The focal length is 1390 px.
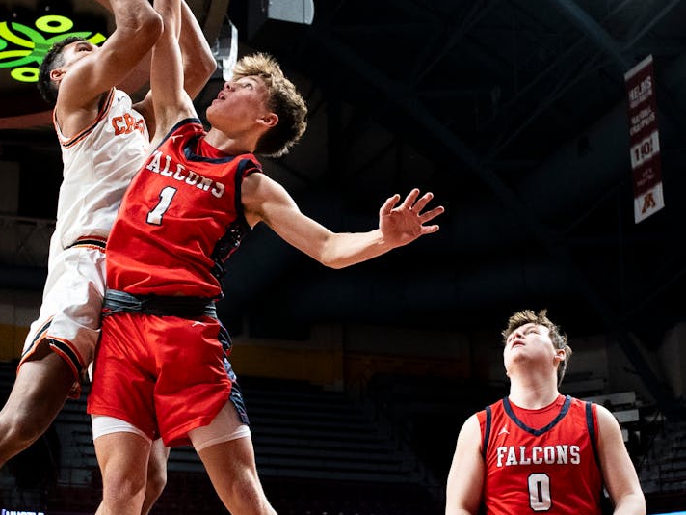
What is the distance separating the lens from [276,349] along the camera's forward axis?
34.4 m

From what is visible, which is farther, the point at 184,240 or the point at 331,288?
the point at 331,288

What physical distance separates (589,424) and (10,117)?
10.7m

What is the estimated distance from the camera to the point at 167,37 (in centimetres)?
585

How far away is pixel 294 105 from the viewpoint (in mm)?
5890

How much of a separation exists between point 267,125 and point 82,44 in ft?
3.39

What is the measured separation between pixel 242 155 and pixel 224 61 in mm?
10061

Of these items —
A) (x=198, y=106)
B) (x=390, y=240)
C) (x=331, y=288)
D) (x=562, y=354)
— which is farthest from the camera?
(x=331, y=288)

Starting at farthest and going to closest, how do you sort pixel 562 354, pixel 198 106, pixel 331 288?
pixel 331 288, pixel 198 106, pixel 562 354

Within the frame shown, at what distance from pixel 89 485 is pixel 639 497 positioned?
22178mm

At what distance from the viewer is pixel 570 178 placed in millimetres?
29047

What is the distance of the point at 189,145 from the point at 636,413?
88.3ft

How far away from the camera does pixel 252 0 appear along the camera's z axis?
716 inches

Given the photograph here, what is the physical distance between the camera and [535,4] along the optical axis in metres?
28.4

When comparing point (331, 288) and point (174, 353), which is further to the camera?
point (331, 288)

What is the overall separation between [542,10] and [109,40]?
23.7 m

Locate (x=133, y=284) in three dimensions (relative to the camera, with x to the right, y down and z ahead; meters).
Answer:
(-0.83, 0.11, 5.46)

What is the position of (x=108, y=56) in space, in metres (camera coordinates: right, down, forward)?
(-0.95, -0.82, 5.64)

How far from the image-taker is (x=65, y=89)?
5902mm

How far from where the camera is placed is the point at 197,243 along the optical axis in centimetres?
556

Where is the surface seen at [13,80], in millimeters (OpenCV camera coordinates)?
(-3644, -1964, 15326)

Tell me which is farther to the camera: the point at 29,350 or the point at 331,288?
the point at 331,288

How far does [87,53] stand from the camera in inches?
239
